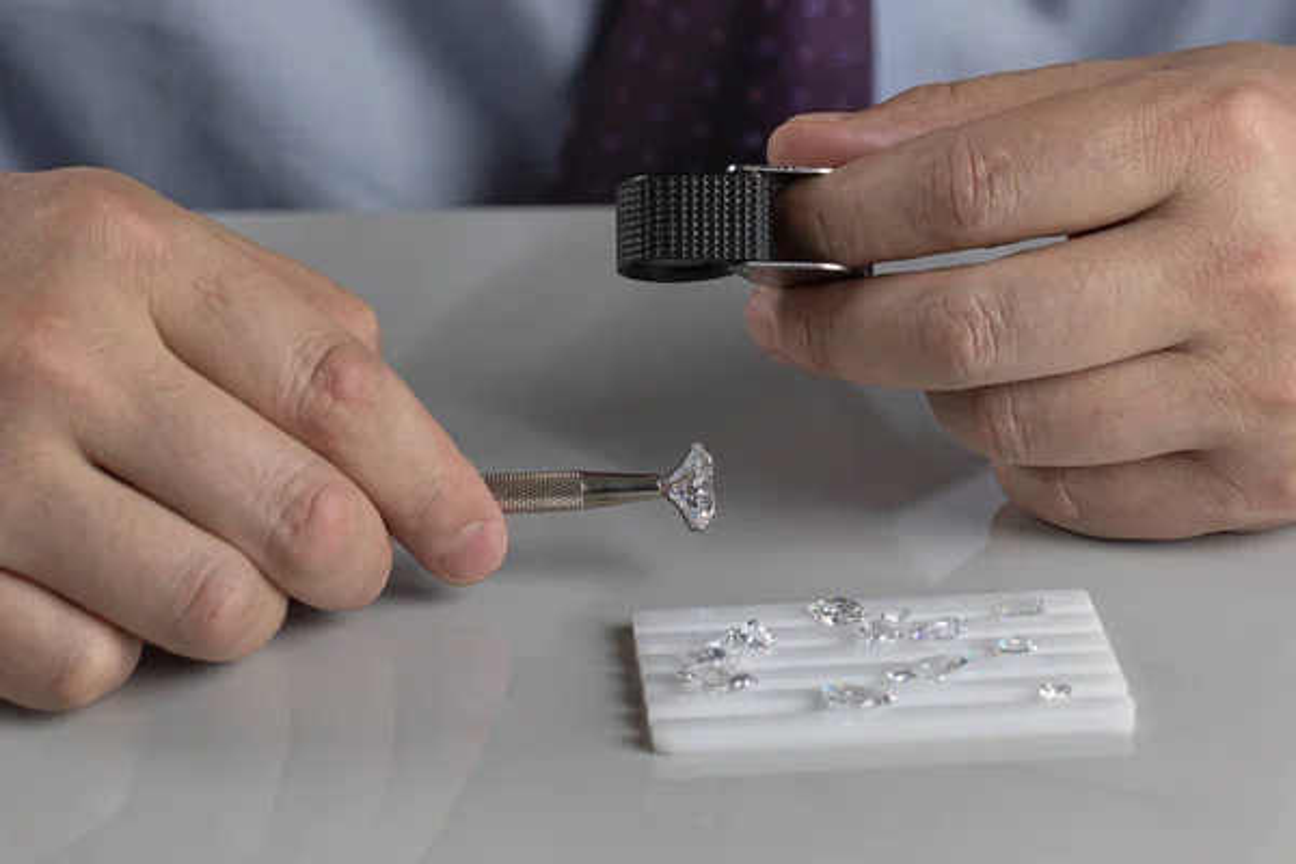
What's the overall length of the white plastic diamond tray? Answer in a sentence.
I make the white plastic diamond tray about 3 inches.
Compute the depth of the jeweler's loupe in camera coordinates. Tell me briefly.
Roughly 17 inches from the viewpoint.
